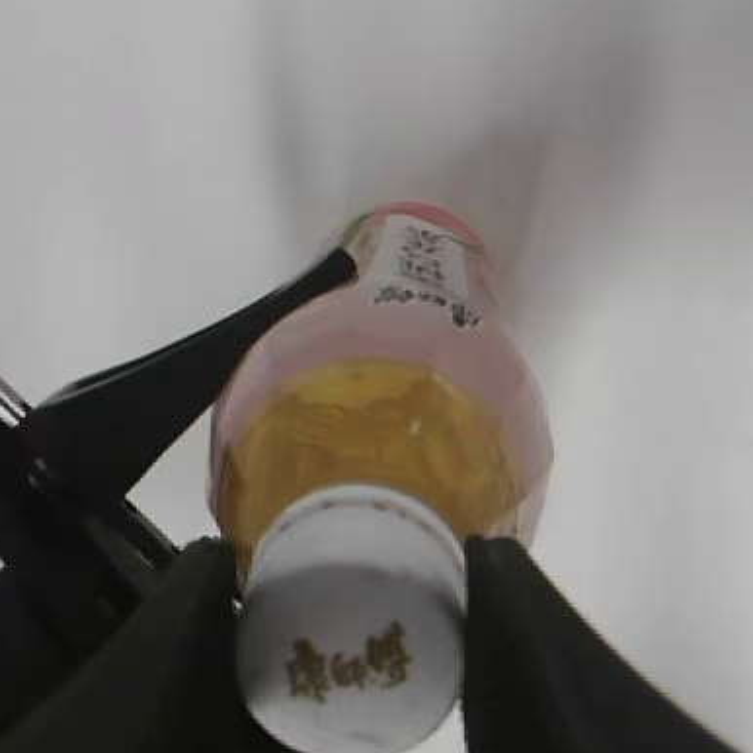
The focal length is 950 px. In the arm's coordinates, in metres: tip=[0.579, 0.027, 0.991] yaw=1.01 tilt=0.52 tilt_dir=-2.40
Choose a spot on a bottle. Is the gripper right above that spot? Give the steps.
Bottle: at (379, 410)
Where the gripper would land: (354, 612)
Offset right in the picture ~ -0.007 m, ignoring height (the point only appears right of the landing spot because of the viewpoint)
Offset up in the picture ~ 0.020 m
Picture right, in the arm's axes = (cos(yaw), sin(yaw)) = (cos(1.01), sin(1.01)) = (0.532, 0.847)
Picture up, in the arm's axes = (-sin(yaw), cos(yaw)) = (-0.847, 0.532)
Move = offset right * picture right + offset up * picture up = -0.007 * (0.532, 0.847) + 0.020 * (-0.847, 0.532) = (-0.021, 0.005) m
New position = tip + move = (0.579, 0.027) + (-0.021, 0.005) = (0.558, 0.032) m
Distance to move = sqrt((-0.021)**2 + 0.005**2) = 0.022 m
Lined up (within 0.02 m)? 0.022 >= 0.02, so no
